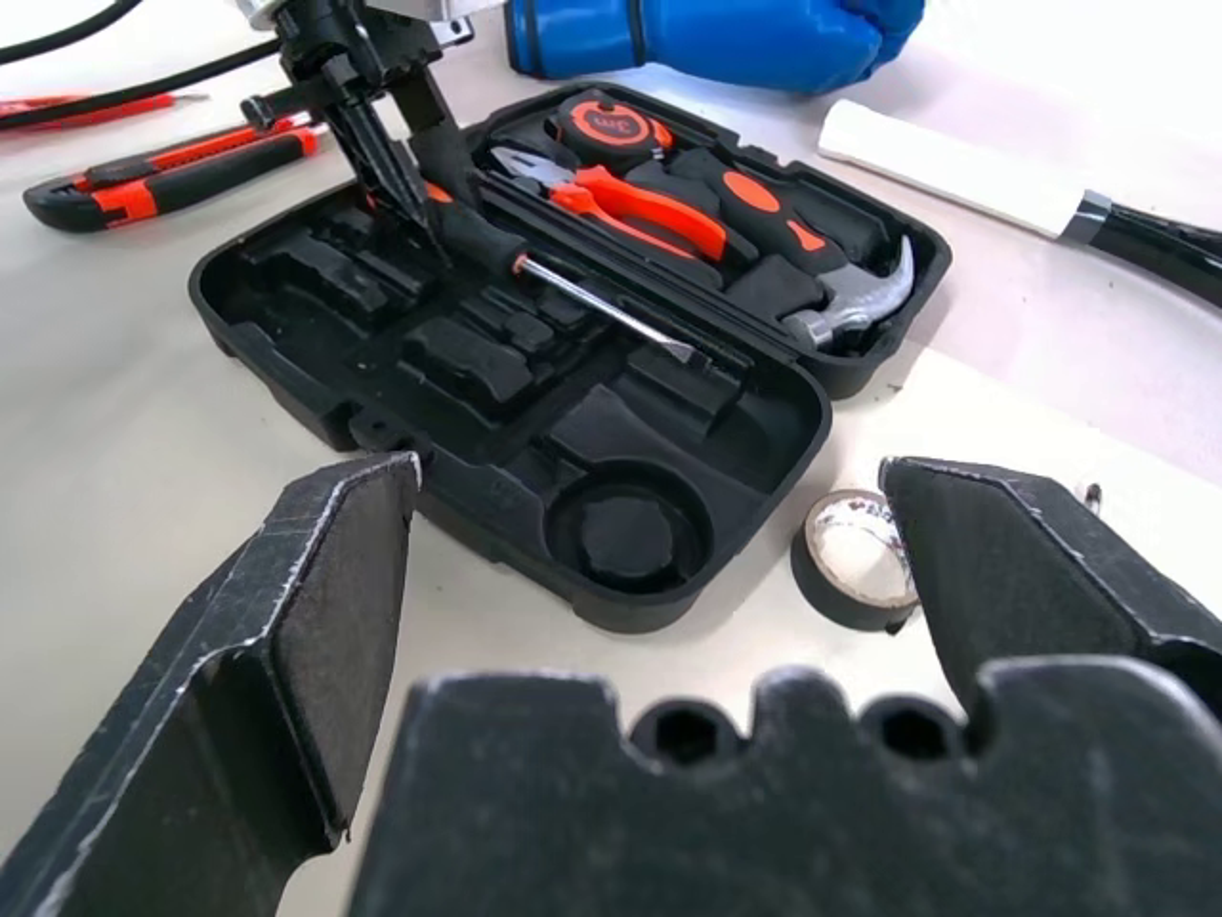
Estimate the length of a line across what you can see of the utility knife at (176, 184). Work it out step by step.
True span ≈ 2.9 cm
Edges: (166, 148), (183, 206)
Span in pixels = √((183 − 166)² + (206 − 148)²) = 60 px
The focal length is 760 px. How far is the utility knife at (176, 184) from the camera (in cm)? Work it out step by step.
Depth = focal length × true span / span in pixels = 760 × 2.9 / 60 = 36.7 cm
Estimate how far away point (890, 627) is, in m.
0.251
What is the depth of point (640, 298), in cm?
32.1
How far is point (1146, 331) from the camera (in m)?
0.352
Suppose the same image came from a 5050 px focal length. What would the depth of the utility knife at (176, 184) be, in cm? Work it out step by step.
Depth = focal length × true span / span in pixels = 5050 × 2.9 / 60 = 244.1 cm
